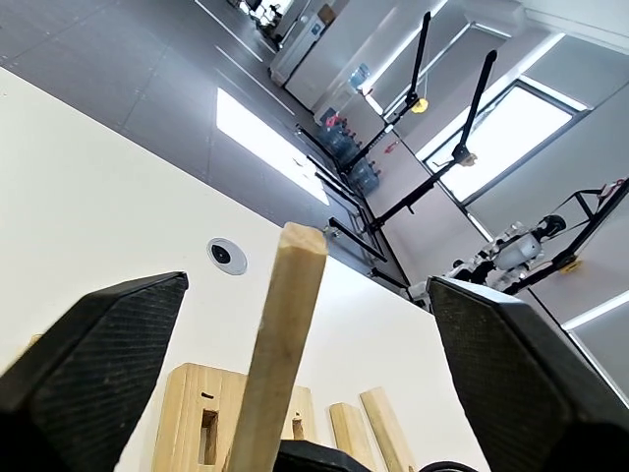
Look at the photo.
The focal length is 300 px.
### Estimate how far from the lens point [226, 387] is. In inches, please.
10 in

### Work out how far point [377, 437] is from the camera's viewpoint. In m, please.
0.38 m

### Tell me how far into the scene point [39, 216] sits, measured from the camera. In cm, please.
25 cm

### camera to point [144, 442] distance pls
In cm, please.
21 cm

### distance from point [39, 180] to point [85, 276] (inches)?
4 in

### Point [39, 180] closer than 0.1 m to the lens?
nope

